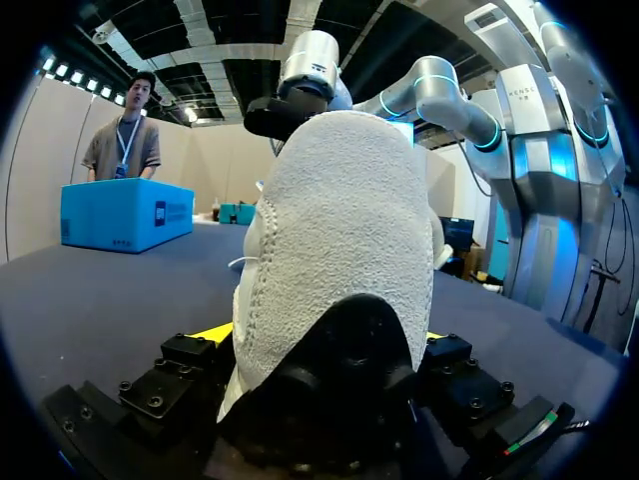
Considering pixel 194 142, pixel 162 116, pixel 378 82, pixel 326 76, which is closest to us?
pixel 326 76

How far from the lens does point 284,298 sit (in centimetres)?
6.6

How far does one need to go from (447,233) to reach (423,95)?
228.9cm

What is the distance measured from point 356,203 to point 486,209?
2939 millimetres

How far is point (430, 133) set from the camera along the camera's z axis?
12.207 feet

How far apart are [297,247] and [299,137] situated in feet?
0.158

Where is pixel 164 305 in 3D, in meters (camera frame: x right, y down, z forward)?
(-0.146, 0.057, 0.156)

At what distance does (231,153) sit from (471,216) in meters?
3.217

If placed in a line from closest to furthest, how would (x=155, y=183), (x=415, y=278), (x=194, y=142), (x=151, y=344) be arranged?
(x=415, y=278)
(x=151, y=344)
(x=155, y=183)
(x=194, y=142)

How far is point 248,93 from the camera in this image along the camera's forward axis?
426.9 cm

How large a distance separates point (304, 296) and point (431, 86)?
0.544 metres

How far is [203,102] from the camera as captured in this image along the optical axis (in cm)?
424.8

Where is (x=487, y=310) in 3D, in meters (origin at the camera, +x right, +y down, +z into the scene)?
(0.234, 0.090, 0.211)

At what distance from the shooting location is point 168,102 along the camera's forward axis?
3864 mm

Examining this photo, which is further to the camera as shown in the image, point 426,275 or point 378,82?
point 378,82

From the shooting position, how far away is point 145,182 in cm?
28.7

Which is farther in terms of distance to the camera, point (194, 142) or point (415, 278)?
point (194, 142)

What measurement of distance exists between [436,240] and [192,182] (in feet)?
8.651

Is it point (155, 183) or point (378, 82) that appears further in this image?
point (378, 82)

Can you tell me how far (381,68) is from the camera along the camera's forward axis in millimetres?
3261

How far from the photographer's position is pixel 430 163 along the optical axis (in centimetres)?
238.1

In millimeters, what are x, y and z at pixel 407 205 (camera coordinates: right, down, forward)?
(35, -15, 76)

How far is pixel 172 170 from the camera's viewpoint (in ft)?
6.754
